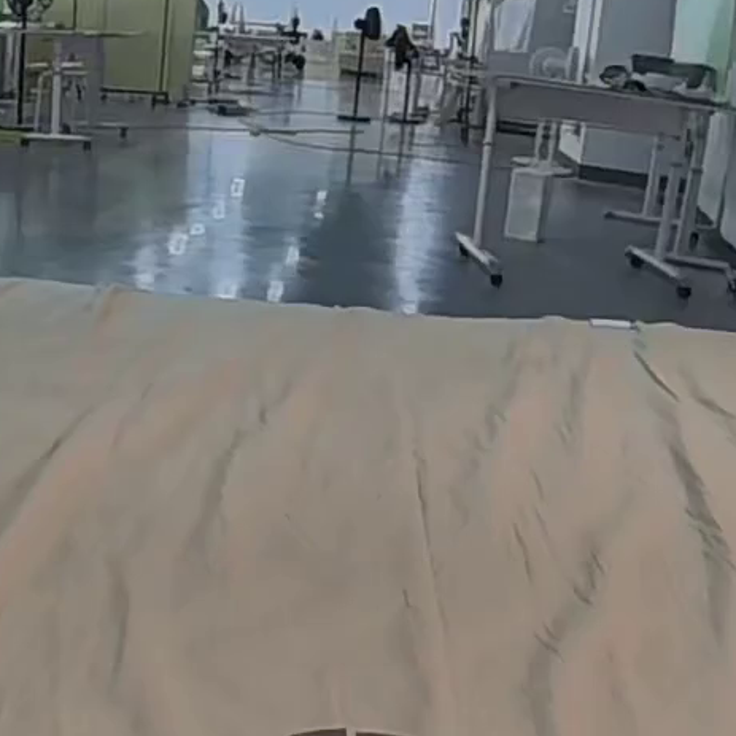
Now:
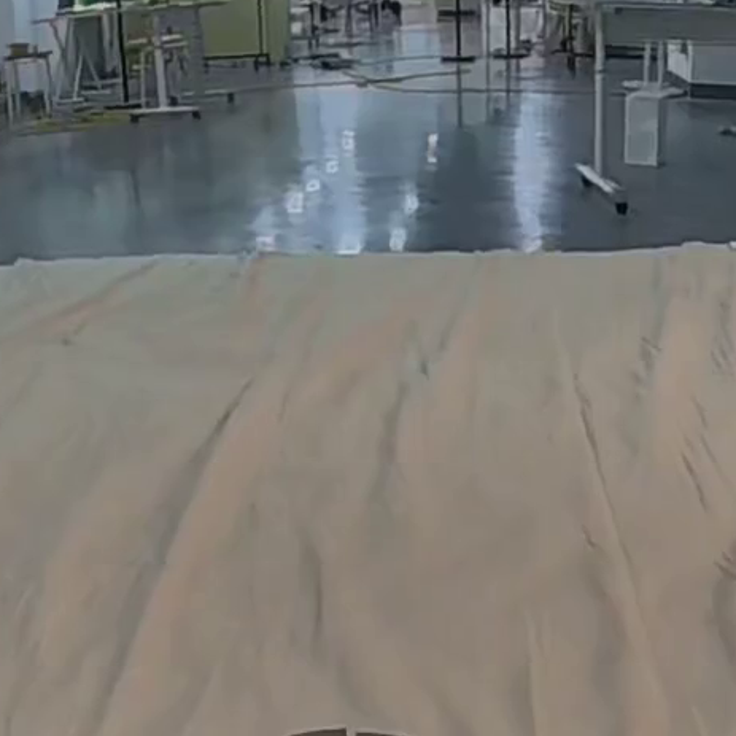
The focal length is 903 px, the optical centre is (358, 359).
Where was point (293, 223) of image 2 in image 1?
[172, 263]
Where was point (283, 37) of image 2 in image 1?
[184, 78]
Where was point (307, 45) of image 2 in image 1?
[207, 89]
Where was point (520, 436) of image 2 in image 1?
[351, 492]
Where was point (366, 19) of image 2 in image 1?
[269, 70]
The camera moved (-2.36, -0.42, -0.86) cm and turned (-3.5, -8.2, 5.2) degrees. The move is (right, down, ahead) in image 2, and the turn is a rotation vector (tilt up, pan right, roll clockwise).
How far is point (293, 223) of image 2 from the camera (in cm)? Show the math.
Same point in image 1: (172, 263)
Lens distortion: small
Corrected for the turn = (172, 263) rotated by (3.5, 8.2, -5.2) degrees = (292, 221)
Disparity in y = 221 - 223 = -2 px, too small to triangulate
Depth by eye ≈ 321.3 cm
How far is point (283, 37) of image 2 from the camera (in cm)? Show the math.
Same point in image 1: (184, 78)
Lens distortion: too large to triangulate
Depth by eye ≈ 655.0 cm
